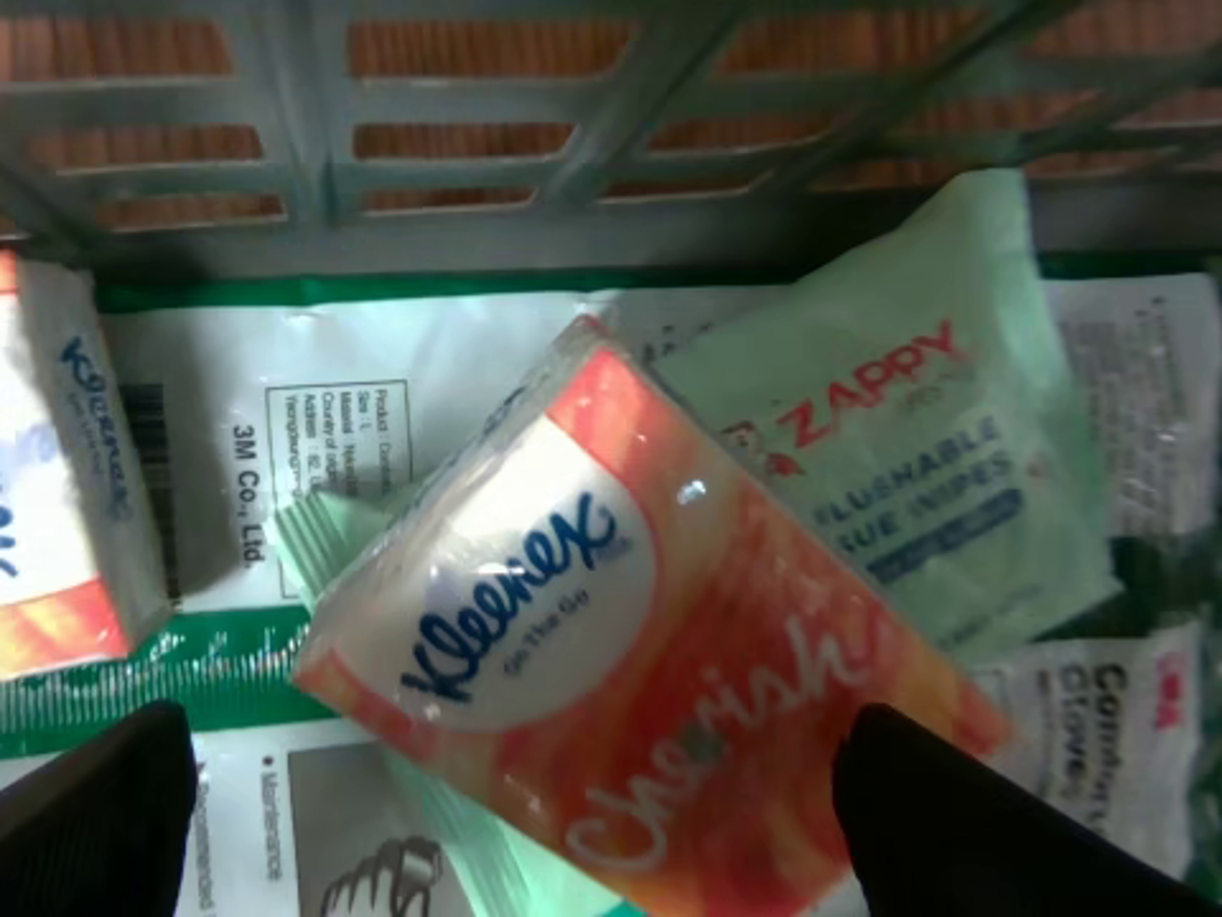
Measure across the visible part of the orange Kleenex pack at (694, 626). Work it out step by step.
Actual size ≈ 4.9 cm
Endpoints: (505, 822), (797, 520)
Size in pixels = √((797 - 505)² + (822 - 520)²) = 420 px
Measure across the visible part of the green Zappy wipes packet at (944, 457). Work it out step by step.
Actual size ≈ 7.2 cm
Endpoints: (831, 262), (1045, 630)
Size in pixels = √((1045 - 831)² + (630 - 262)²) = 426 px
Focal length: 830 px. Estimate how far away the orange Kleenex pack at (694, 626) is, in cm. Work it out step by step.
Distance = focal length · actual size / size in pixels = 830 · 4.9 / 420 = 9.7 cm
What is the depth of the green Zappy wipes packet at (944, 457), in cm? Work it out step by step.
Distance = focal length · actual size / size in pixels = 830 · 7.2 / 426 = 14.0 cm
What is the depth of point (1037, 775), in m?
0.160
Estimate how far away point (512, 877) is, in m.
0.137
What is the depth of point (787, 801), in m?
0.099
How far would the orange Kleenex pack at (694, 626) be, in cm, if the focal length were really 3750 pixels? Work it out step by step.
Distance = focal length · actual size / size in pixels = 3750 · 4.9 / 420 = 43.8 cm
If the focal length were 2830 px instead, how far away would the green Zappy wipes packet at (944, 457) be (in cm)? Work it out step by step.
Distance = focal length · actual size / size in pixels = 2830 · 7.2 / 426 = 47.8 cm
